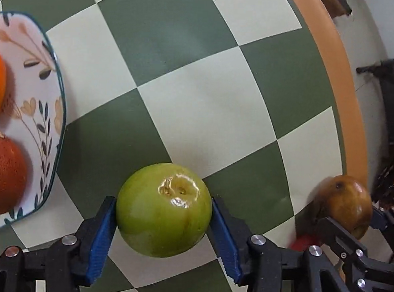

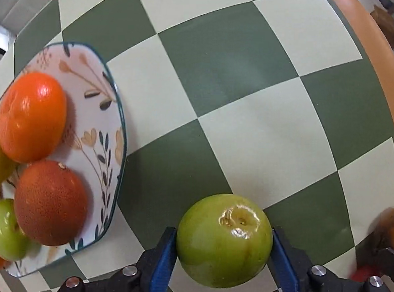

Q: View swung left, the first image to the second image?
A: yes
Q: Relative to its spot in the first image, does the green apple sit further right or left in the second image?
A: right
